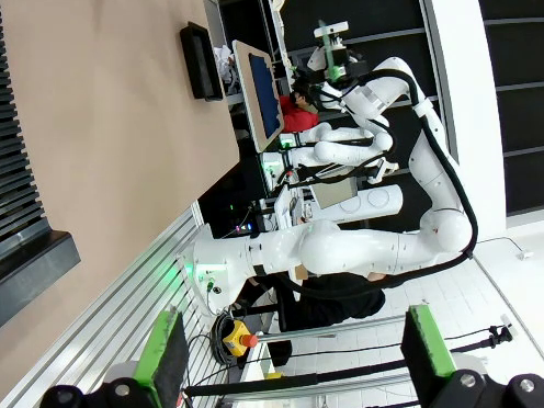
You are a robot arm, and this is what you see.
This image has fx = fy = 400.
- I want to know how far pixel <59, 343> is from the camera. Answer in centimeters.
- It's 52.3 cm away.
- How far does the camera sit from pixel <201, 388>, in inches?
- The depth is 28.8 in.
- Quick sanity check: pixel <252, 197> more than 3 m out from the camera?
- no
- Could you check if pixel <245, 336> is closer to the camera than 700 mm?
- no
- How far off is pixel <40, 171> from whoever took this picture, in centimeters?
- The camera is 36.3 cm from pixel <40, 171>.
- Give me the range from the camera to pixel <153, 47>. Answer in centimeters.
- Roughly 67.8 cm.
